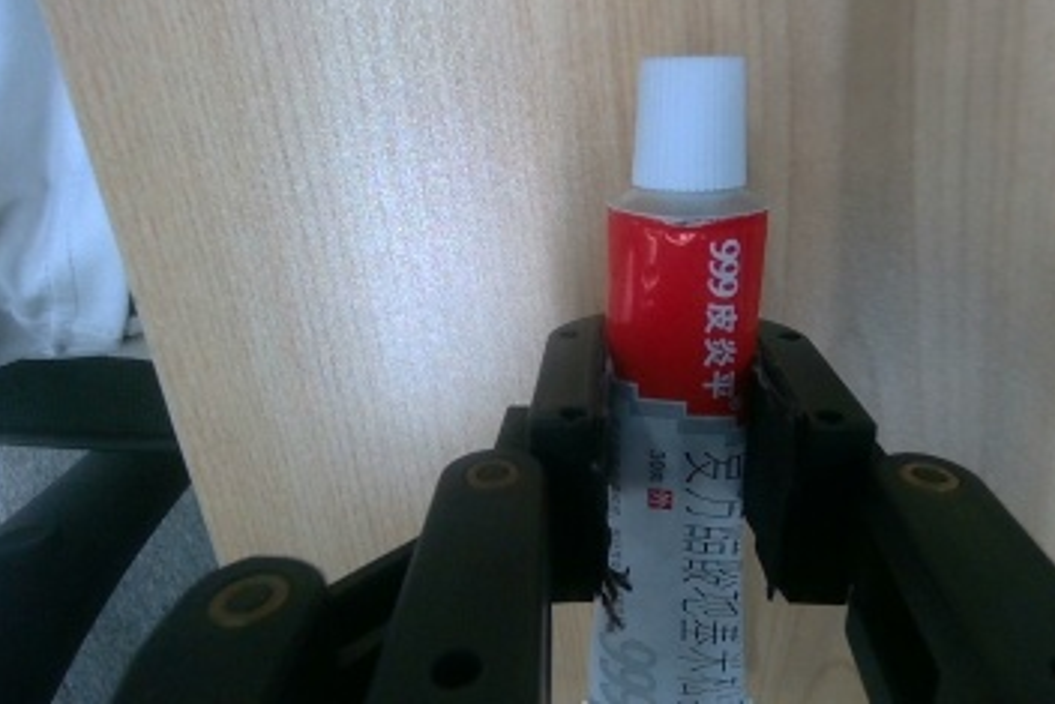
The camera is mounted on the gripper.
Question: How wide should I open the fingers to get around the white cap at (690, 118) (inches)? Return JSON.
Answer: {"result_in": 0.5}

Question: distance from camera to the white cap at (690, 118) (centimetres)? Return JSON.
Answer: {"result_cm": 7.8}

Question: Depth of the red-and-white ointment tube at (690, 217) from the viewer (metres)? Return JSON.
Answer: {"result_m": 0.078}

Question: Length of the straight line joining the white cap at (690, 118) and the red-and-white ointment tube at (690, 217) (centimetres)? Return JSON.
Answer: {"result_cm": 1.2}

